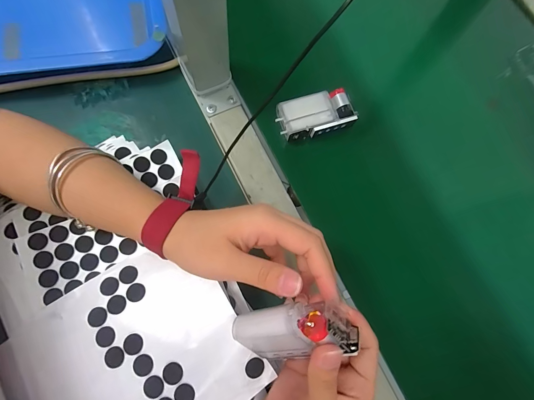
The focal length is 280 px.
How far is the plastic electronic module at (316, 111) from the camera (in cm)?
29.8
